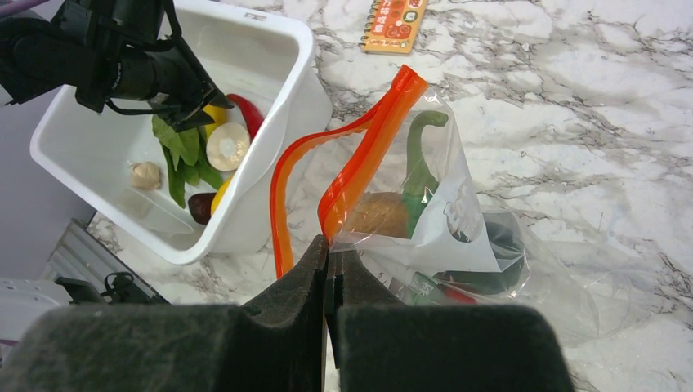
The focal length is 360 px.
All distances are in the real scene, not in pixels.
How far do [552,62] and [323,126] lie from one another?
12.32 inches

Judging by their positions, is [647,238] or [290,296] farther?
[647,238]

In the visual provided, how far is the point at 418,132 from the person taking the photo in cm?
15.1

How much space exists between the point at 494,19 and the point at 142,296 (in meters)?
0.685

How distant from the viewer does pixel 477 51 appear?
486mm

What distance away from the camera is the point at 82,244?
2.183 ft

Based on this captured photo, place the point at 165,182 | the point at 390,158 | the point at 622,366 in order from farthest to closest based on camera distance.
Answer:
the point at 165,182
the point at 622,366
the point at 390,158

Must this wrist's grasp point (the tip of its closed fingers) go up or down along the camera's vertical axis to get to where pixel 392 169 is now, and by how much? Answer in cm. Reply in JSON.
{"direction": "up", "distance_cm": 3.1}

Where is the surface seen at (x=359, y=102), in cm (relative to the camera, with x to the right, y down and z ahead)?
(1.5, -14.4, 53.2)

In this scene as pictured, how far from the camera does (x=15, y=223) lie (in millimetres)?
617

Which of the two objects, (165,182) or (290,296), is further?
(165,182)

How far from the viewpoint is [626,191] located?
1.252 feet

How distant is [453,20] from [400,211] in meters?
0.466

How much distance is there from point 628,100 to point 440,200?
1.279ft

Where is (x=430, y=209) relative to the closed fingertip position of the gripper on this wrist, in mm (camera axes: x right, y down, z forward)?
(43, -13, 8)

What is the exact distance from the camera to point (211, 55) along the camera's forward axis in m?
0.631

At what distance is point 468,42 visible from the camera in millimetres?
494

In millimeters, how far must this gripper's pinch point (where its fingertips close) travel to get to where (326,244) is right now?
21

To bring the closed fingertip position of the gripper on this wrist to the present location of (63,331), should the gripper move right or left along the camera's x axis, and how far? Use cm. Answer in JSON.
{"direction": "left", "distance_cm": 2.0}

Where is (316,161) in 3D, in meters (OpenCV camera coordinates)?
(-0.049, -0.056, 0.529)

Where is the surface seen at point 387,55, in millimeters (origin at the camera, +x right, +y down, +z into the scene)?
(58, -216, 535)

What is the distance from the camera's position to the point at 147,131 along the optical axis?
0.670 m

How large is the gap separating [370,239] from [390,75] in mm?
438

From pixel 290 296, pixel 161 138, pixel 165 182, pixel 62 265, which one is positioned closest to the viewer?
pixel 290 296

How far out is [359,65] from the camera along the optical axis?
0.548 m

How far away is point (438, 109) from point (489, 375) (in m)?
0.135

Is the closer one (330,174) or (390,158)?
(390,158)
